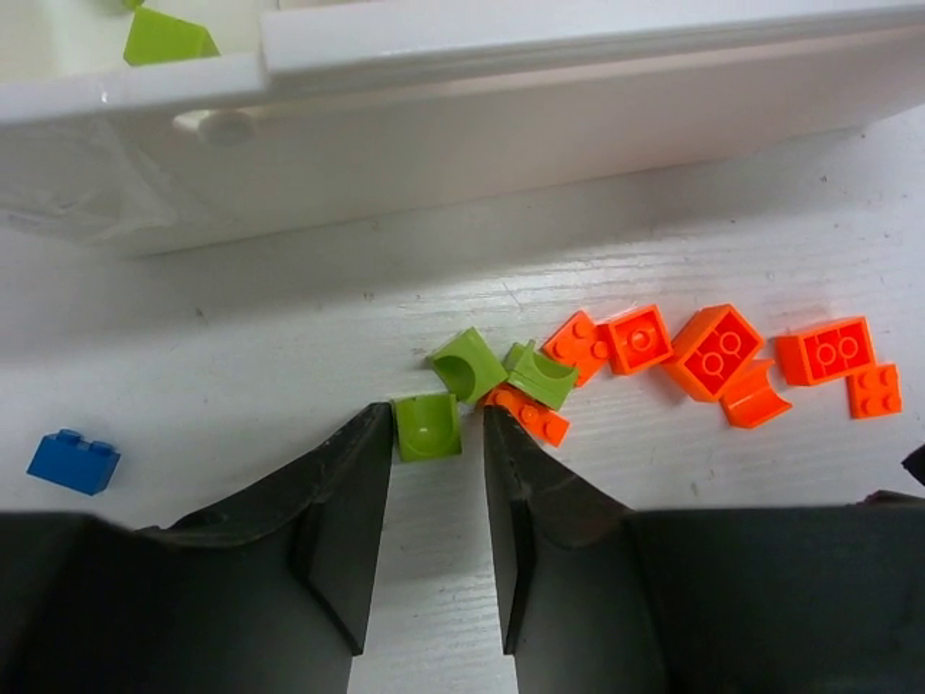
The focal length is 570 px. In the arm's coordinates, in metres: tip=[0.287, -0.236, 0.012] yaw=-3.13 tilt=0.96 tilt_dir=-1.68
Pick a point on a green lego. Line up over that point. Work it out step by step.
Green lego: at (425, 418)
Spot straight below the gripper: (443, 416)
Offset right in the image ≈ -0.005 m
Offset up in the image ≈ 0.000 m
Image right, in the arm's axes = (cos(yaw), sin(yaw)) = (cos(-3.13), sin(-3.13)) = (-1.000, -0.012)
Image up, in the arm's axes = (-sin(yaw), cos(yaw)) = (0.012, -1.000)
Move = offset right × image right + offset up × image up = -0.005 × (-1.000, -0.012) + 0.000 × (0.012, -1.000) = (0.005, 0.000) m
Goal = tip + move = (0.287, -0.236) + (0.005, 0.000) = (0.292, -0.236) m
Distance to move = √(0.005² + 0.000²) = 0.005 m
Lined up already (within 0.02 m)? 0.005 < 0.02, so yes
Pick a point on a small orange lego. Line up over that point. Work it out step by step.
Small orange lego: at (875, 396)
Spot straight below the gripper: (443, 416)
Offset right in the image ≈ 0.139 m
Offset up in the image ≈ 0.003 m
Image right, in the arm's axes = (cos(yaw), sin(yaw)) = (cos(-3.13), sin(-3.13)) = (-1.000, -0.012)
Image up, in the arm's axes = (-sin(yaw), cos(yaw)) = (0.012, -1.000)
Move = offset right × image right + offset up × image up = 0.139 × (-1.000, -0.012) + 0.003 × (0.012, -1.000) = (-0.139, -0.005) m
Goal = tip + move = (0.287, -0.236) + (-0.139, -0.005) = (0.148, -0.241) m
Distance to move = √((-0.139)² + (-0.005)²) = 0.139 m
Lined up already (within 0.02 m)? 0.139 ≥ 0.02, so no
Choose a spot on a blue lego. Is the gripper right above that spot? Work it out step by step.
Blue lego: at (68, 461)
Spot straight below the gripper: (443, 416)
Offset right in the image ≈ -0.091 m
Offset up in the image ≈ -0.009 m
Image right, in the arm's axes = (cos(yaw), sin(yaw)) = (cos(-3.13), sin(-3.13)) = (-1.000, -0.012)
Image up, in the arm's axes = (-sin(yaw), cos(yaw)) = (0.012, -1.000)
Move = offset right × image right + offset up × image up = -0.091 × (-1.000, -0.012) + (-0.009) × (0.012, -1.000) = (0.091, 0.010) m
Goal = tip + move = (0.287, -0.236) + (0.091, 0.010) = (0.378, -0.226) m
Distance to move = √(0.091² + 0.010²) = 0.092 m
Lined up (within 0.02 m)? 0.092 ≥ 0.02, so no
